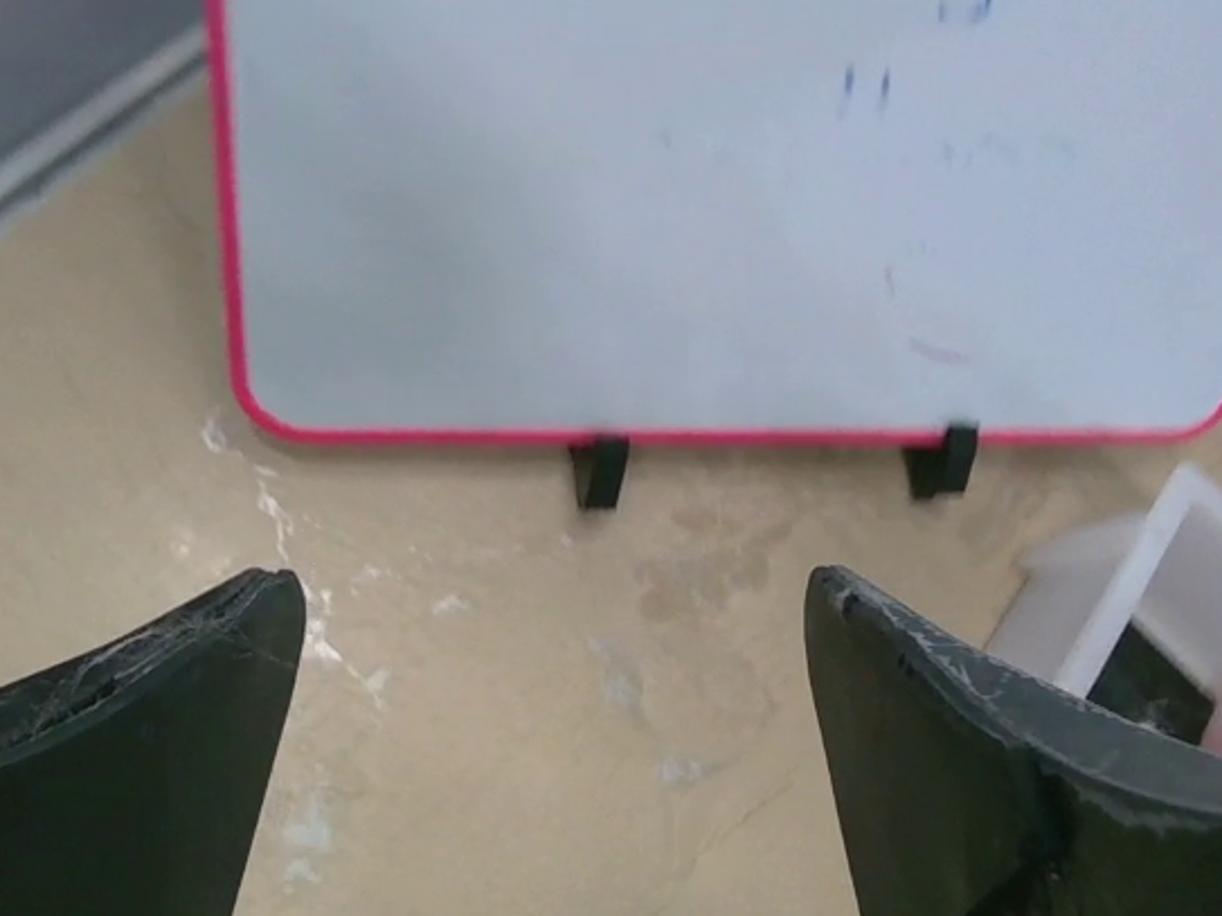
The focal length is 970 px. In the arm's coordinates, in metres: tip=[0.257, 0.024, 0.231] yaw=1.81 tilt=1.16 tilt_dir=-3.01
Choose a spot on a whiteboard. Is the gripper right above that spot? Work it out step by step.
Whiteboard: pixel (721, 158)
Spot straight below the gripper: (420, 680)
Gap right in the picture ≈ 0.079 m
Gap up in the picture ≈ 0.162 m
Picture right, in the arm's axes = (cos(yaw), sin(yaw)) = (cos(1.81), sin(1.81)) = (-0.237, 0.972)
Picture up, in the arm's axes = (-sin(yaw), cos(yaw)) = (-0.972, -0.237)
Move = gap right × picture right + gap up × picture up = 0.079 × (-0.237, 0.972) + 0.162 × (-0.972, -0.237) = (-0.176, 0.038) m
New position = tip + move = (0.257, 0.024) + (-0.176, 0.038) = (0.081, 0.062) m
Length of the move = √((-0.176)² + 0.038²) = 0.180 m
Lined up (within 0.02 m)? 0.180 ≥ 0.02, so no
